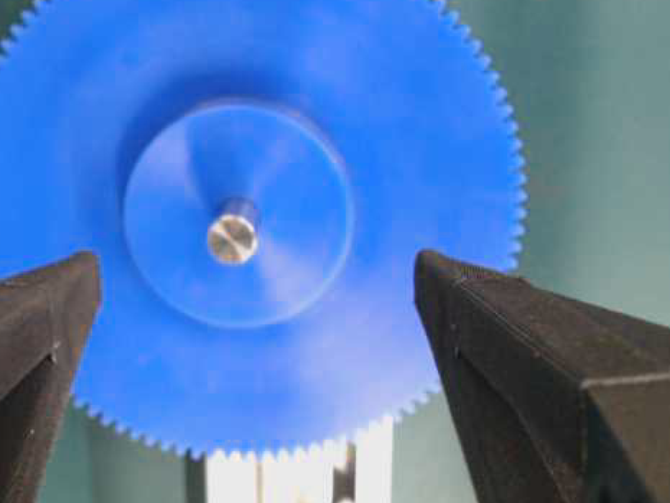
Question: The gear near (244,104) is it farther from camera than the point at (440,457)?
Answer: nope

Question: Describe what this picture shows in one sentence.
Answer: A large gear with a metal shaft through its middle is seen close up, between two dark gripper fingers.

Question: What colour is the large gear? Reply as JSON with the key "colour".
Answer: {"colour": "blue"}

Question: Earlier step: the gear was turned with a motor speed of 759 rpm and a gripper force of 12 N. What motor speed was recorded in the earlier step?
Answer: 759 rpm

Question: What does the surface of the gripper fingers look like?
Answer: Woven, like fabric

